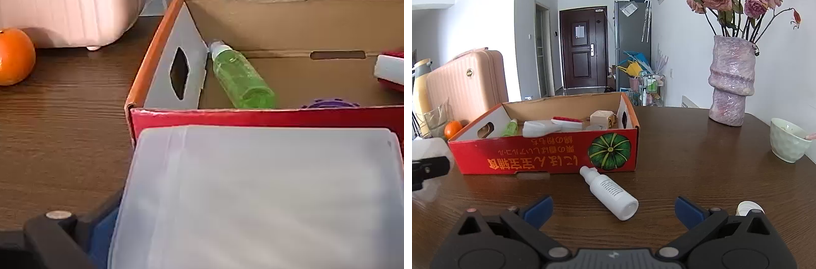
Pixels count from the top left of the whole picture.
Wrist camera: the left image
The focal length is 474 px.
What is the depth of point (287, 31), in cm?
48.1
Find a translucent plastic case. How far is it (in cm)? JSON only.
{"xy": [266, 215], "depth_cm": 11.3}
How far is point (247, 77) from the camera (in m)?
0.39
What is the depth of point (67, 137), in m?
0.36
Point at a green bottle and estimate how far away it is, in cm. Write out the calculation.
Location: (242, 83)
Endpoints: (224, 91), (253, 67)
Size in the image = √((253 - 224)² + (91 - 67)²) = 38 px
Real size ≈ 3.2 cm
Depth = focal length × real size / size in the image = 474 × 3.2 / 38 = 39.9 cm
